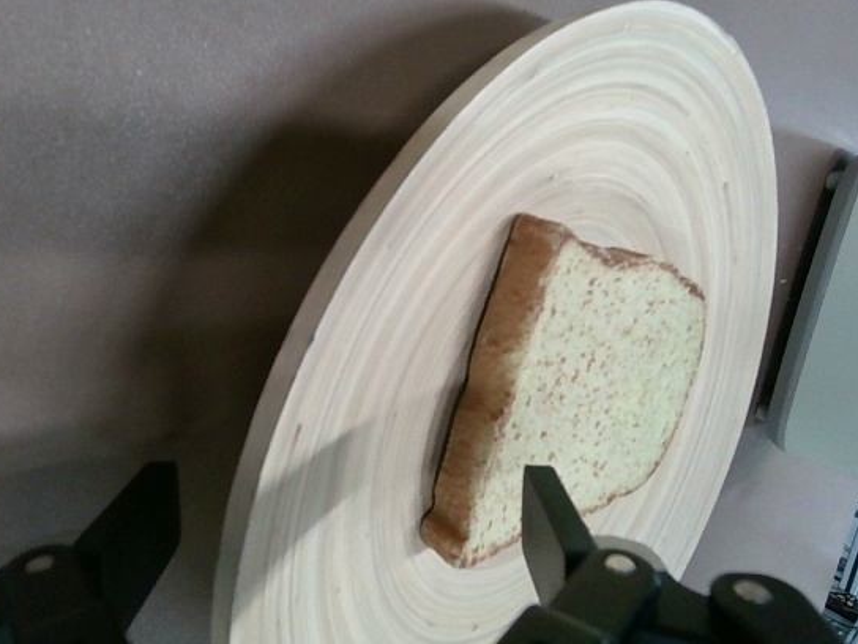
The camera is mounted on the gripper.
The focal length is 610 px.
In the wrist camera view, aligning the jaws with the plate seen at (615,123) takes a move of 86 millimetres to the right and 108 millimetres up.
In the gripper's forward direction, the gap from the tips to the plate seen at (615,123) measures 49 millimetres.
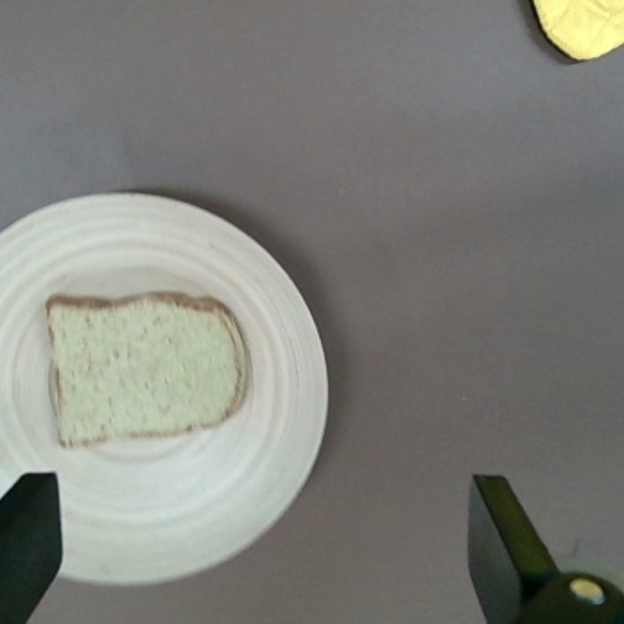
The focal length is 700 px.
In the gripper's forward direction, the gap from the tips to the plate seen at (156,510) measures 378 millimetres.
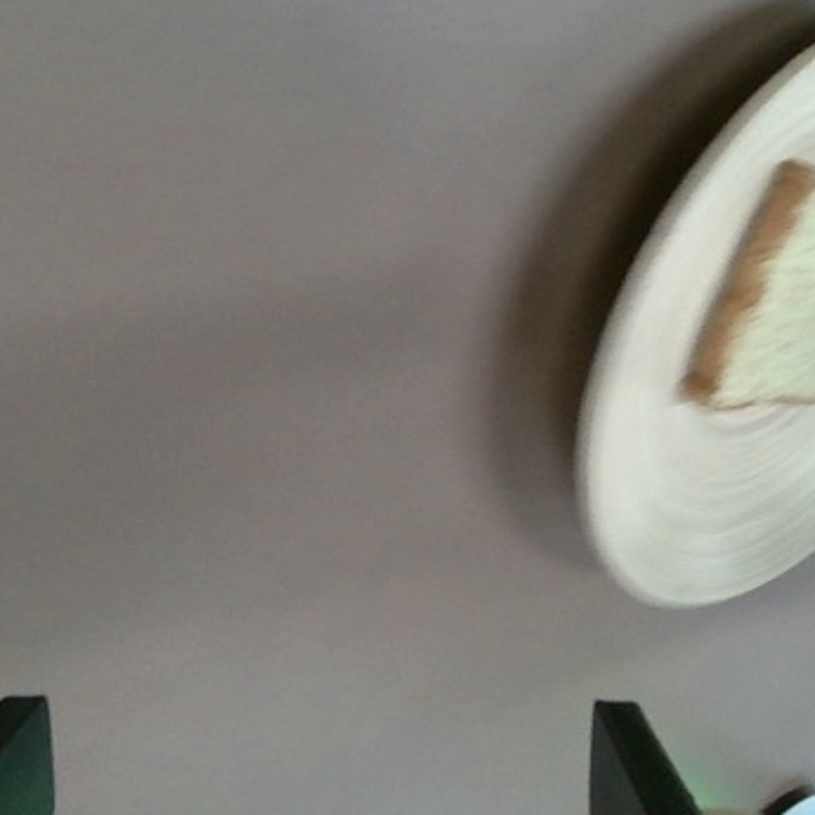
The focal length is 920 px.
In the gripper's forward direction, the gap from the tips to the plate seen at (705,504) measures 311 millimetres.
